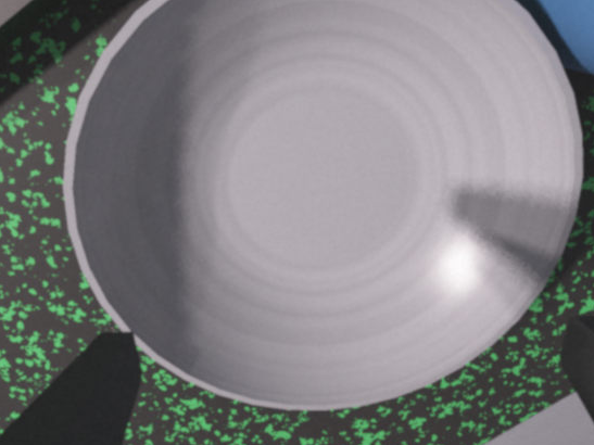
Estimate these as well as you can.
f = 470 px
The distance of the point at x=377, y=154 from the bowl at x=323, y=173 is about 1.0 inches.
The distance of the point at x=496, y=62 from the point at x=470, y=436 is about 9.0 inches.
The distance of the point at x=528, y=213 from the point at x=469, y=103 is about 2.0 inches.
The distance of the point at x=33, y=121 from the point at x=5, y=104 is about 0.4 inches.
